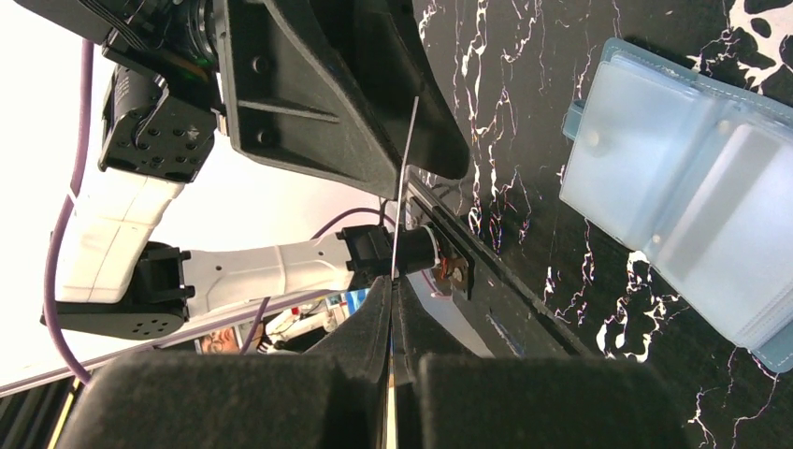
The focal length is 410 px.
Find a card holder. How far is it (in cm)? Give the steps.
Location: (678, 180)
Opposite edges: (665, 278), (739, 89)
Size in pixels = √((739 - 665)² + (278 - 89)²) = 203 px
True size ≈ 10.0 cm
Distance = focal length · true size / size in pixels = 410 · 10.0 / 203 = 20.2 cm
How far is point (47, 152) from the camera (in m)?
0.632
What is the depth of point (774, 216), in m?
0.167
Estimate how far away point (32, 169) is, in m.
0.638
